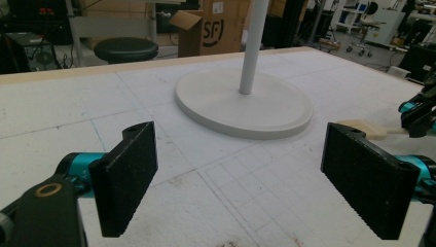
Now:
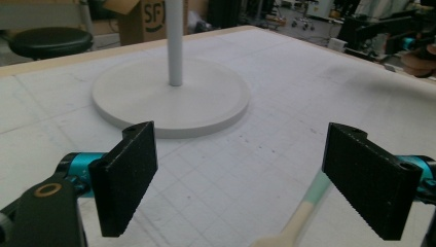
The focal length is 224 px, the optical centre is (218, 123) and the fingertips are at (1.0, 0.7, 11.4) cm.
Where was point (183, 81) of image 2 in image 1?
[251, 91]
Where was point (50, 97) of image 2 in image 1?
[143, 92]
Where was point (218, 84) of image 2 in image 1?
[283, 97]
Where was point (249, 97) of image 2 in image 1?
[312, 112]
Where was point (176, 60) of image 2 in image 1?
[249, 71]
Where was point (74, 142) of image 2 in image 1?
[164, 129]
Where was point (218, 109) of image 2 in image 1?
[284, 118]
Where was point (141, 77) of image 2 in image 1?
[214, 84]
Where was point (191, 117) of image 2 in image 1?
[260, 122]
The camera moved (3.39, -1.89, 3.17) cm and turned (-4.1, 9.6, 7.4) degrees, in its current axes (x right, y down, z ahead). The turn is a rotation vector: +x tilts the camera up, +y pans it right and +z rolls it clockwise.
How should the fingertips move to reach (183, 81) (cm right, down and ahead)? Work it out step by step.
Same point in image 1: (251, 91)
Lens distortion: small
With the camera's turn undone = (251, 91) rotated by (4.1, -9.6, -7.4) degrees = (208, 73)
Shift in x = 208 - 183 = 25 px
Pixels from centre = 208 - 218 = -10 px
Depth = (focal length · move right - pixels from centre · move ahead) / shift = (224 · 3.39 - (-10) · 3.17) / 25 = (759.36 - (-31.7)) / 25 = 791.06 / 25 = 31.6 cm
Right of the camera = (x - centre x) · depth / focal length = (183 - 218) · 31.6 / 224 = -4.9 cm
Down from the camera = (y - centre y) · depth / focal length = (81 - 123) · 31.6 / 224 = -5.9 cm
From the fingertips = (right, down, depth) - fingertips = (-4.9, -5.9, 31.6) - (1.0, 0.7, 11.4) = (-5.9, -6.6, 20.2) cm
Is that point where the fingertips would close? no
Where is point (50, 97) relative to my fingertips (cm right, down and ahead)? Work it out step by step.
Same point in image 1: (143, 92)
Lens distortion: small
With the camera's turn undone = (143, 92) rotated by (4.1, -9.6, -7.4) degrees = (92, 86)
Shift in x = 92 - 50 = 42 px
Pixels from centre = 92 - 218 = -126 px
Depth = (focal length · move right - pixels from centre · move ahead) / shift = (224 · 3.39 - (-126) · 3.17) / 42 = (759.36 - (-399.42)) / 42 = 1158.78 / 42 = 27.6 cm
Right of the camera = (x - centre x) · depth / focal length = (50 - 218) · 27.6 / 224 = -20.7 cm
Down from the camera = (y - centre y) · depth / focal length = (97 - 123) · 27.6 / 224 = -3.2 cm
From the fingertips = (right, down, depth) - fingertips = (-20.7, -3.2, 27.6) - (1.0, 0.7, 11.4) = (-21.7, -3.9, 16.2) cm
Is that point where the fingertips would close? no
